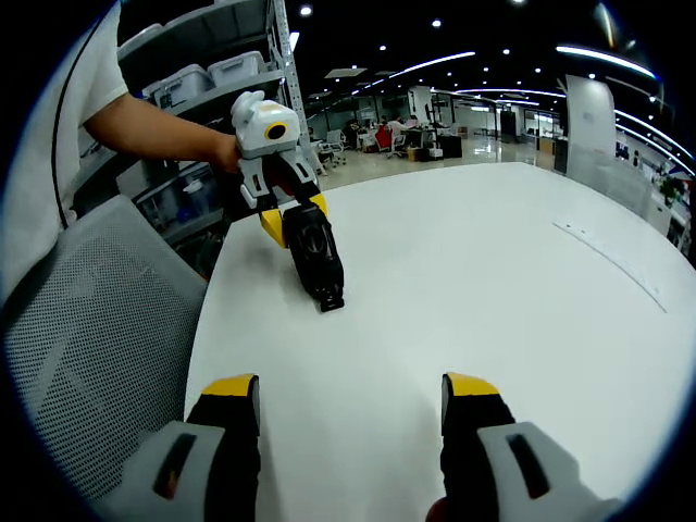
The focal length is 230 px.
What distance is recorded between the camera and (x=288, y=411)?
138mm

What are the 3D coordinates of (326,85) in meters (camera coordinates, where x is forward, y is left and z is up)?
(4.441, 0.642, 4.666)

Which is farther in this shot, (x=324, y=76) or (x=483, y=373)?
(x=324, y=76)

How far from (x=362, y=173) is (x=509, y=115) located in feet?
15.062

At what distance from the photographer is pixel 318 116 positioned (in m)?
4.906

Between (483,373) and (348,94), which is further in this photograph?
(348,94)

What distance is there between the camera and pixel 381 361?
16.5 cm

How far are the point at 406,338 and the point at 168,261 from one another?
31.3 centimetres

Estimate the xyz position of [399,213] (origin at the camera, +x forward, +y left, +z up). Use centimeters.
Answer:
(38.2, -8.2, 9.5)

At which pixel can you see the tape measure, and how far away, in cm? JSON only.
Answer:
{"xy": [317, 258], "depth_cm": 21.2}

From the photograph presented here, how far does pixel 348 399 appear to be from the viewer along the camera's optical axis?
0.466 feet

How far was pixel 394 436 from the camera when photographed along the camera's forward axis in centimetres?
11.4

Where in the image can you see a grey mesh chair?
(88,348)

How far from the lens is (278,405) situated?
0.468 ft

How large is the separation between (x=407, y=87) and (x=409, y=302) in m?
6.616

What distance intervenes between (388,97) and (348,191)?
611.8cm

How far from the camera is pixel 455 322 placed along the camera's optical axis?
7.13 inches

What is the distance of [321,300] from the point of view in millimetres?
220

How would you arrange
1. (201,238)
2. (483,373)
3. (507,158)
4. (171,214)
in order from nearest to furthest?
1. (483,373)
2. (171,214)
3. (201,238)
4. (507,158)
